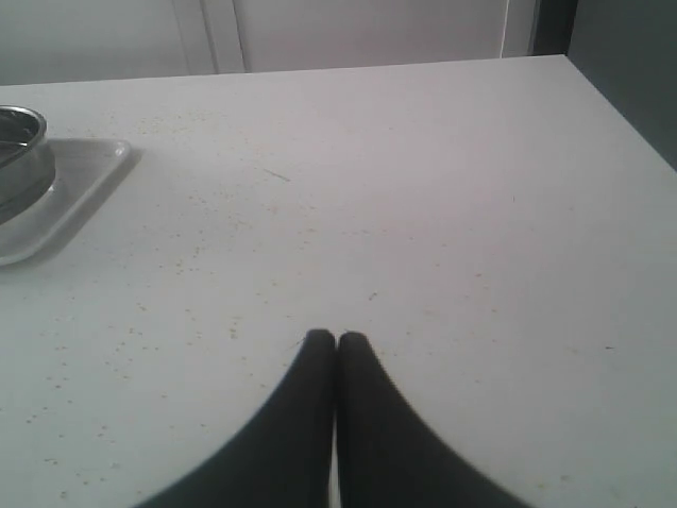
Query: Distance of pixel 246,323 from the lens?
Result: 33.7 cm
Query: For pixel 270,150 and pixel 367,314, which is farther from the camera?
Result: pixel 270,150
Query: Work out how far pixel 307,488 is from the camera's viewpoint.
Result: 6.3 cm
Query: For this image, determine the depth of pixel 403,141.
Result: 50.9 cm
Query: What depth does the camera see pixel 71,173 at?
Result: 50.3 cm
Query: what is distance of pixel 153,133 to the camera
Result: 56.6 cm
